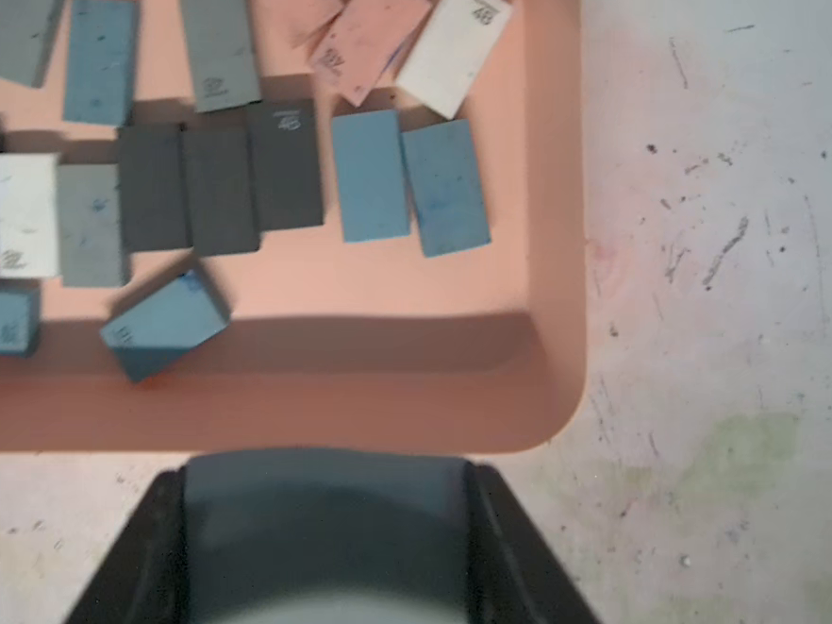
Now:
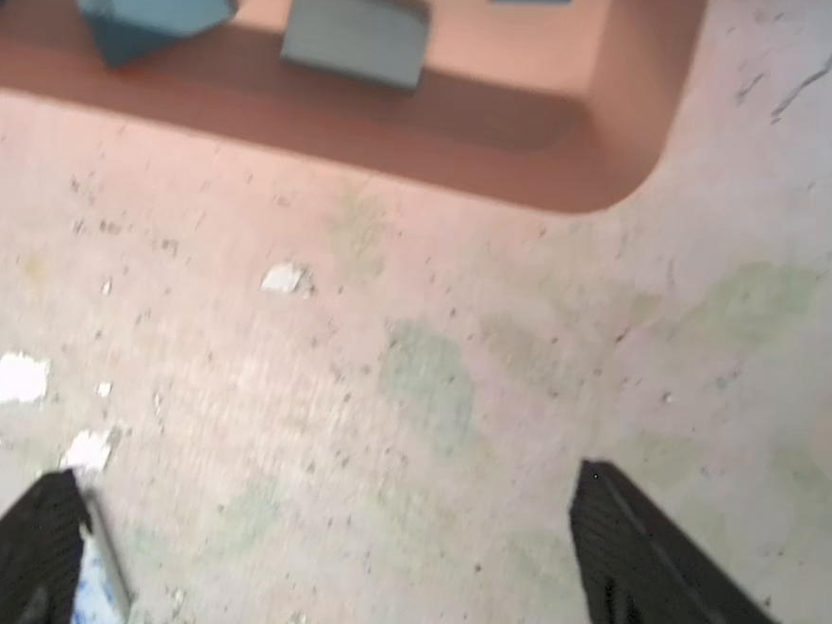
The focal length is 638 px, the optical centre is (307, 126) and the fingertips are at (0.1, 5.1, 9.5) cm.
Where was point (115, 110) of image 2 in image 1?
[141, 420]
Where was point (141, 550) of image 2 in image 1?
out of view
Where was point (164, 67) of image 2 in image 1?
[180, 372]
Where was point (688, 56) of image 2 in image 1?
[583, 263]
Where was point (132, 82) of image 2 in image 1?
[154, 392]
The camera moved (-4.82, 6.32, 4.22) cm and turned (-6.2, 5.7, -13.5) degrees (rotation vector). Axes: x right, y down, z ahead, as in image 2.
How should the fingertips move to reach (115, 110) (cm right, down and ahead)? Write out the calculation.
Same point in image 1: (141, 420)
Lens distortion: small, but non-square pixels can throw off triangulation
Estimated depth ≈ 18.1 cm
Right of the camera = (x − centre x) × depth ÷ focal length = (115 − 307) × 18.1 ÷ 638 = -5.4 cm
Down from the camera = (y − centre y) × depth ÷ focal length = (110 − 126) × 18.1 ÷ 638 = -0.5 cm
Offset = (right, down, depth) − fingertips = (-5.4, -0.5, 18.1) − (0.1, 5.1, 9.5) = (-5.5, -5.6, 8.6) cm
Between the fingers? no
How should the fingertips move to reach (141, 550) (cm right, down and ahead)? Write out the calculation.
Same point in image 1: out of view, so can't triangulate
Estimated depth ≈ 23.7 cm
Right of the camera ≈ -6.2 cm
Down from the camera ≈ 14.7 cm
Offset = (right, down, depth) − fingertips = (-6.2, 14.7, 23.7) − (0.1, 5.1, 9.5) = (-6.3, 9.6, 14.2) cm
Between the fingers? no
